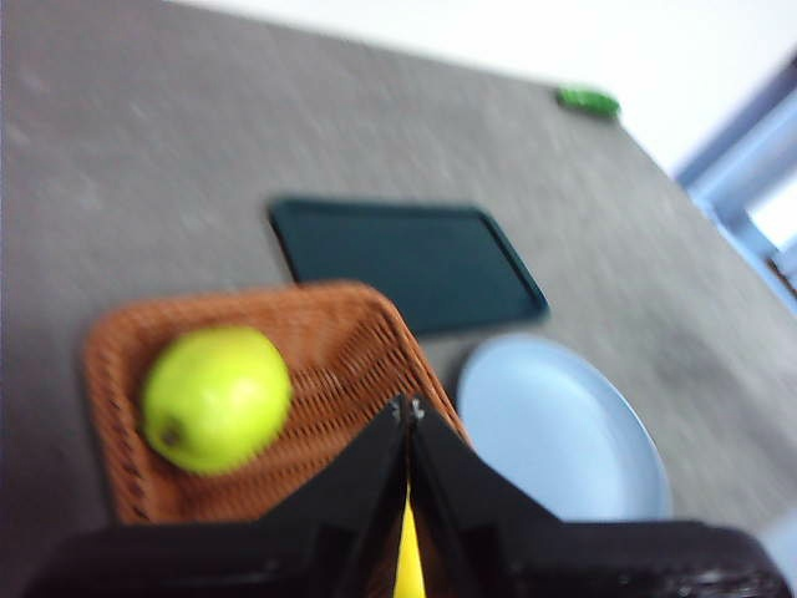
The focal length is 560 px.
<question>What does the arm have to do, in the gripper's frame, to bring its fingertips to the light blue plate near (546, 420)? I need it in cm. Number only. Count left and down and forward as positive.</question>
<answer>-12.1, +20.0, +31.2</answer>
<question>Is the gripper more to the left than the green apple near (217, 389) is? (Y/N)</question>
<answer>N</answer>
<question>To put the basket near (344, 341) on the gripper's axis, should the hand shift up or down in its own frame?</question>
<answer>down</answer>
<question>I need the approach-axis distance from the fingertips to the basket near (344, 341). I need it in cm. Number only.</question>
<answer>25.7</answer>
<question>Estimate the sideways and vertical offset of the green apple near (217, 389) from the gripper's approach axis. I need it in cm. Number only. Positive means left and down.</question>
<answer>+9.5, +6.9</answer>
